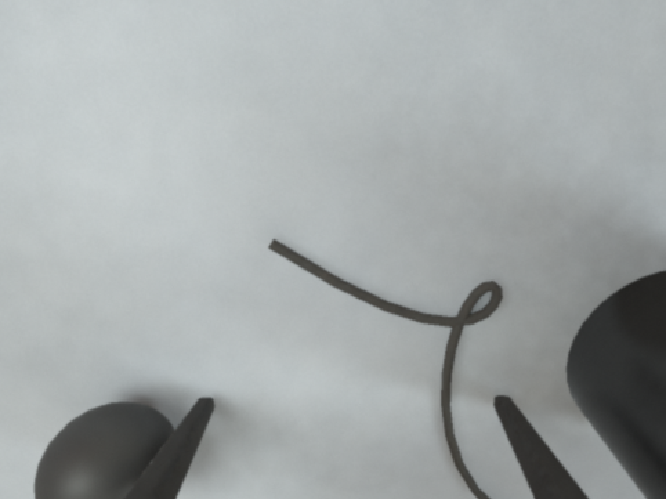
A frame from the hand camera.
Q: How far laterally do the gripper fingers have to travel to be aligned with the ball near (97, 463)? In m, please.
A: 0.076 m left
